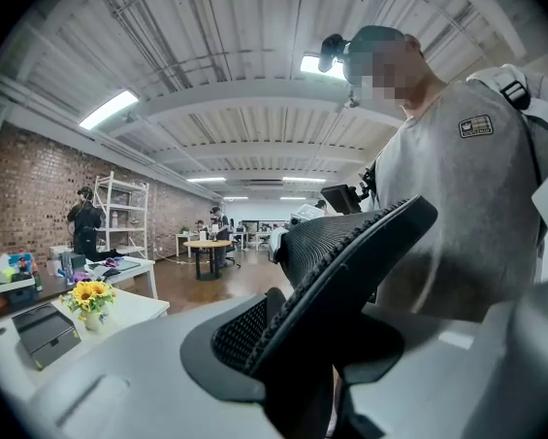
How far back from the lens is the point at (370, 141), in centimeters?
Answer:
267 cm
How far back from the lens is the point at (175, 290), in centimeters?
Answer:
216 cm
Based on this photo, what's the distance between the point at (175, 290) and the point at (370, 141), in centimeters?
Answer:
491 cm
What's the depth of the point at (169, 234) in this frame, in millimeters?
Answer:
4359 mm
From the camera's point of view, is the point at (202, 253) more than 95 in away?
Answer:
Yes
